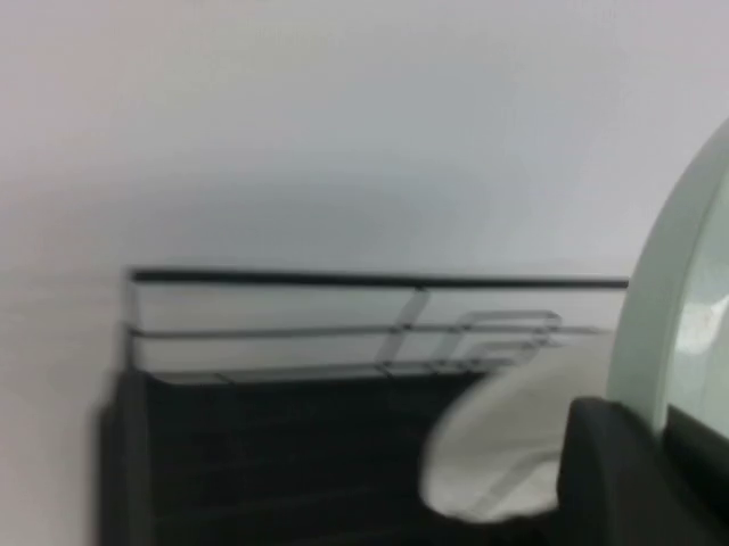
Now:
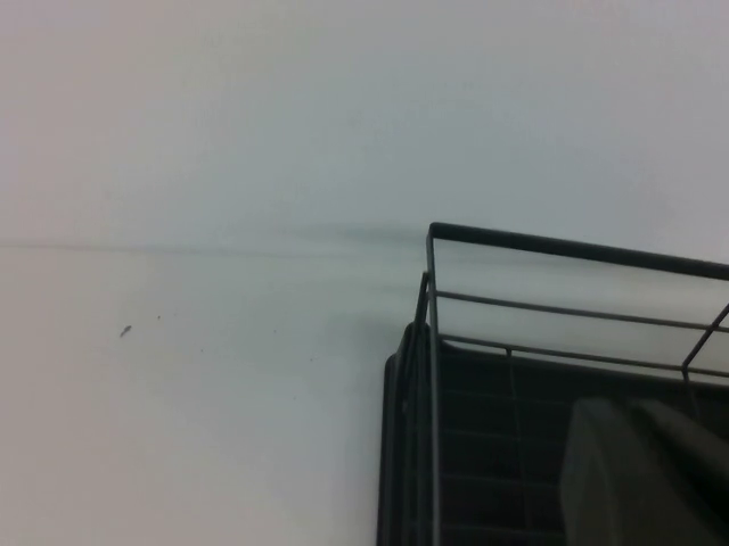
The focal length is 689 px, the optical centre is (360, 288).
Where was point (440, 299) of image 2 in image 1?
[147, 341]
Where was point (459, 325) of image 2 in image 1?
[174, 361]
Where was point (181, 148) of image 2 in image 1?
out of view
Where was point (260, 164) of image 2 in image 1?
out of view
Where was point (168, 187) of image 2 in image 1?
out of view
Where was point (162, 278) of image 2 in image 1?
out of view
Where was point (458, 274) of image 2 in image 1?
[169, 309]
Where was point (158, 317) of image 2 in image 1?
out of view
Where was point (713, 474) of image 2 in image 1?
on the gripper
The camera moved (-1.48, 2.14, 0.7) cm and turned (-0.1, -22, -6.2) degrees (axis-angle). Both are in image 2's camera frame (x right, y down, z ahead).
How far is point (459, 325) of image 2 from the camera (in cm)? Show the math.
In image 1: (174, 361)
Lens distortion: small
With the camera's turn undone = (174, 361) rotated by (0.1, 22, 6.2) degrees = (436, 352)
Disparity in y = 352 - 325 = 27 px
Pixels from centre = 352 - 288 = 64 px
Depth = (focal length × move down - pixels from centre × move ahead) / disparity = (689 × 2.14 - 64 × 0.7) / 27 = (1474.46 - 44.8) / 27 = 1429.66 / 27 = 53.0 cm
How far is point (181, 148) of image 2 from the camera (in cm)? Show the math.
In image 1: out of view, so can't triangulate
Estimated depth ≈ 49.0 cm
